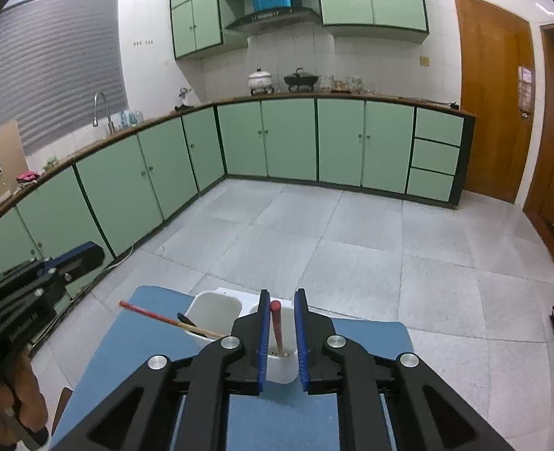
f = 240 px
Q1. how about the white lidded pot at 260,79, is it farther than 4 meters from the camera
A1. nope

Q2. Say whether the white plastic two-pocket utensil holder at 214,296 sits closer to the lens than the black pot at 301,79 does.
A2. yep

Q3. What's the depth to the spot at 219,86 in meters?
A3. 2.37 meters

